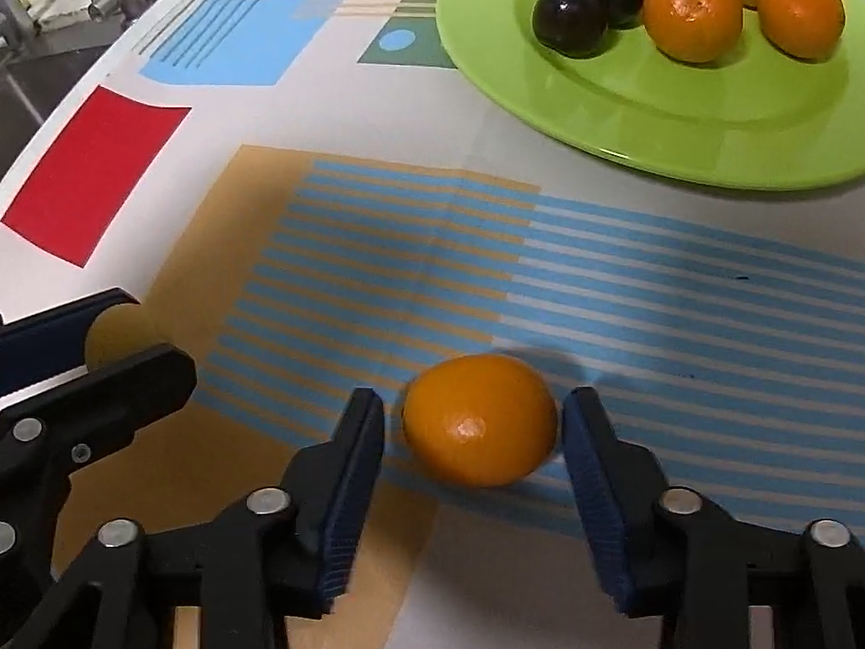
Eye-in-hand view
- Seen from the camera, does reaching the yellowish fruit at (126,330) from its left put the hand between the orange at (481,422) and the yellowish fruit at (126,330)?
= no
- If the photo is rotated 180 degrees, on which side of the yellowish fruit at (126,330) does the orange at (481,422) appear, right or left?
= left
